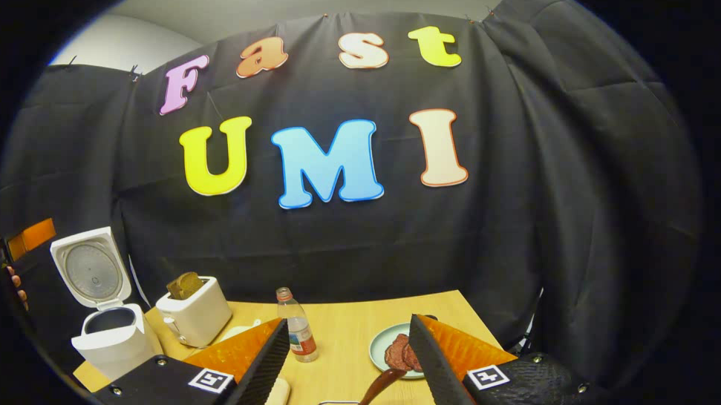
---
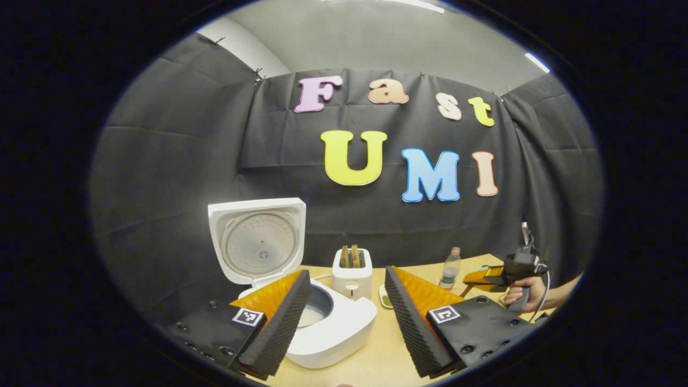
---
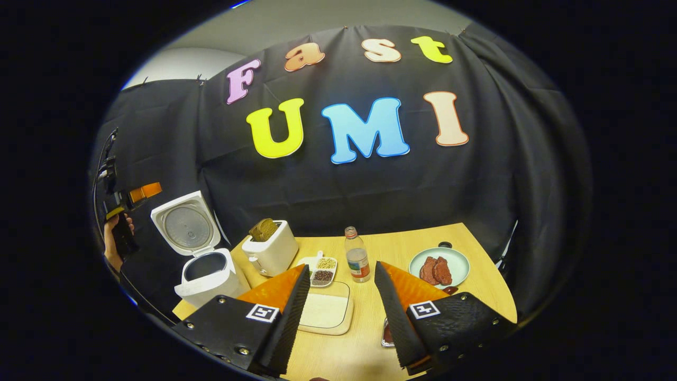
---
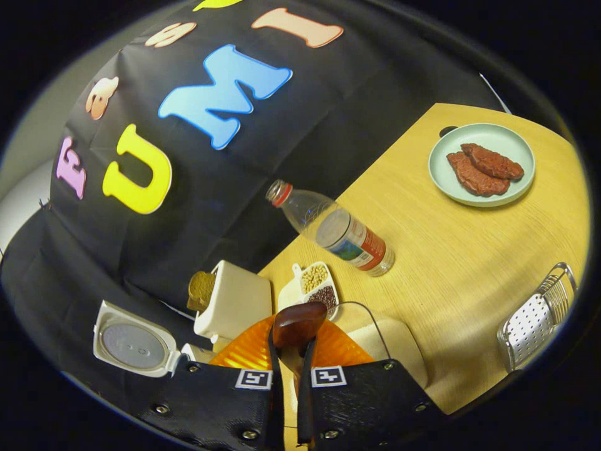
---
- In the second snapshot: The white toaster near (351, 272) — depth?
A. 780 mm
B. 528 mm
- B
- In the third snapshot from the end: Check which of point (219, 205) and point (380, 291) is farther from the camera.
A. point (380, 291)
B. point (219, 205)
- A
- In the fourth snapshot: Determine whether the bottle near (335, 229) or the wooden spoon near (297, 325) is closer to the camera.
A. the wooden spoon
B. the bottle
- A
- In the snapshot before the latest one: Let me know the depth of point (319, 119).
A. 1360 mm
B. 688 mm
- B
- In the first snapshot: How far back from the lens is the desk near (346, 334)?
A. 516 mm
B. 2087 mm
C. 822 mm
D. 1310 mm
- A
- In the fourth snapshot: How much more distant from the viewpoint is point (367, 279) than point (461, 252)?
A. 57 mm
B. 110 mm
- B
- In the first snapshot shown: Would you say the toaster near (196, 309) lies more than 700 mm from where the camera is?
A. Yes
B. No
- B
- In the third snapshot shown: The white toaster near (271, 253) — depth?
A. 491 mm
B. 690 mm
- A
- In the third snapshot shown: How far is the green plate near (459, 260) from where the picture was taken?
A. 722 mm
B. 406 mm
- B
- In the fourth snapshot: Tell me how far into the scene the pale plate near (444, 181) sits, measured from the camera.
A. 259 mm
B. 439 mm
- A
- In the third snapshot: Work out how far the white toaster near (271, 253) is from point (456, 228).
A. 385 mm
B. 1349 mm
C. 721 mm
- C
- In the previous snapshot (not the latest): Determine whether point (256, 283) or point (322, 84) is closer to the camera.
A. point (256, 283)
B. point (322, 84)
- A
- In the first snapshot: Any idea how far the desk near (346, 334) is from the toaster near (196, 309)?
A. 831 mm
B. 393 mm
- B
